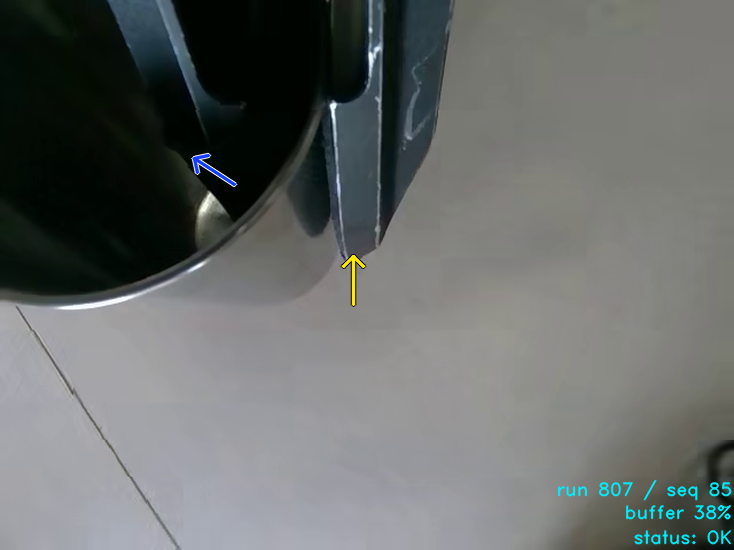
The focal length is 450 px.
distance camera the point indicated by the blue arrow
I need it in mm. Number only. 62
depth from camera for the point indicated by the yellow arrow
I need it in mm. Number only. 93
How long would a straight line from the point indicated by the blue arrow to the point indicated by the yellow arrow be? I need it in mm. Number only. 39
